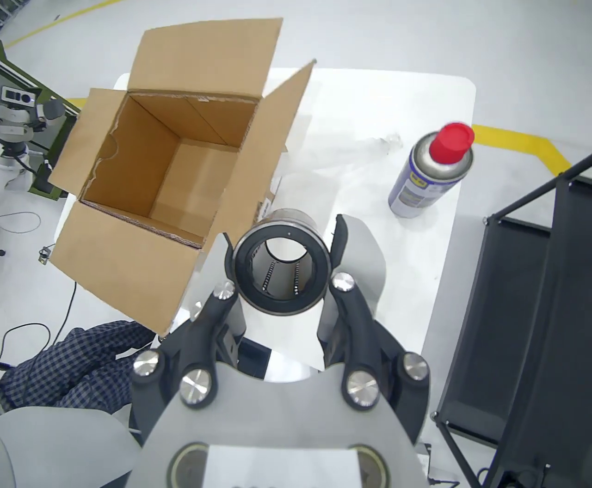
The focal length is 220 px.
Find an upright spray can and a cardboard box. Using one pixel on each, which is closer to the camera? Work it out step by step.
Upright spray can: pixel (428, 180), depth: about 24.4 cm
Cardboard box: pixel (199, 170), depth: about 51.5 cm
Comparison: 24.4 < 51.5
Answer: upright spray can
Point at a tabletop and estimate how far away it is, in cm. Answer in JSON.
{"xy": [370, 102], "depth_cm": 43.9}
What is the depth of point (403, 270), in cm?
37.0
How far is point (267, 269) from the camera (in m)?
0.136
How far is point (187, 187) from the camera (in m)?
0.515
